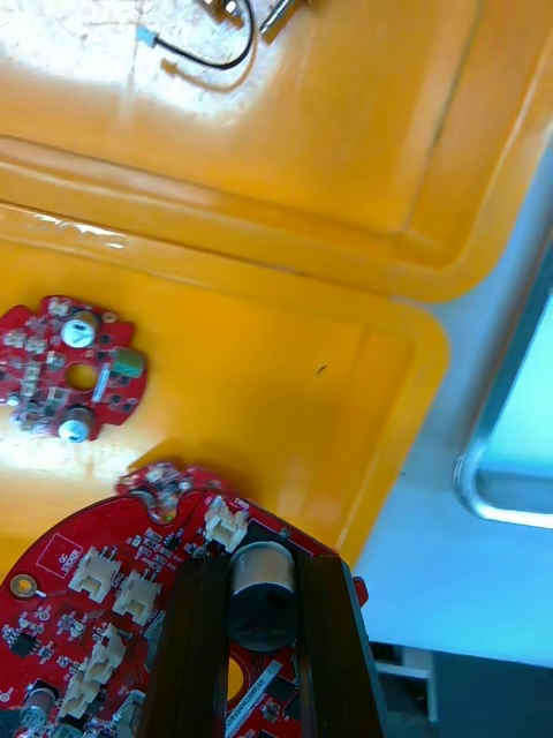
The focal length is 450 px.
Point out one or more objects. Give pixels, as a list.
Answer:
- round metal can [263,593]
- red board [115,584]

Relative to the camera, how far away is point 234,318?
0.261 m

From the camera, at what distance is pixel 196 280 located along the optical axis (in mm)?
190

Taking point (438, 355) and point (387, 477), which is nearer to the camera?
point (438, 355)

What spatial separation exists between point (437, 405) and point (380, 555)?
130 mm

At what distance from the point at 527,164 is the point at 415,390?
10.1 cm

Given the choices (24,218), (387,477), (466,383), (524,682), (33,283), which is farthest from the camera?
(524,682)

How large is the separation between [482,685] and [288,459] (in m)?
0.308

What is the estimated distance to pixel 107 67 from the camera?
21.3 cm

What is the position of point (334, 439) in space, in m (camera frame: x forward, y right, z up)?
(0.291, 0.044, -0.053)

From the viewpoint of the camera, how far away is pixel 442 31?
0.687ft

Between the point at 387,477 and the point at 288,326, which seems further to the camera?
the point at 288,326

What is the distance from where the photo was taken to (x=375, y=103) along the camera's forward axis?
0.220 meters

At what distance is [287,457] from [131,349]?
121 millimetres

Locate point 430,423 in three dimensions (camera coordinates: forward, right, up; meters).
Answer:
(0.293, 0.107, -0.043)

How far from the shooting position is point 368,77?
8.51 inches

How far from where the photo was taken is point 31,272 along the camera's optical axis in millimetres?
249

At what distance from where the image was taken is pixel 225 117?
0.729 ft
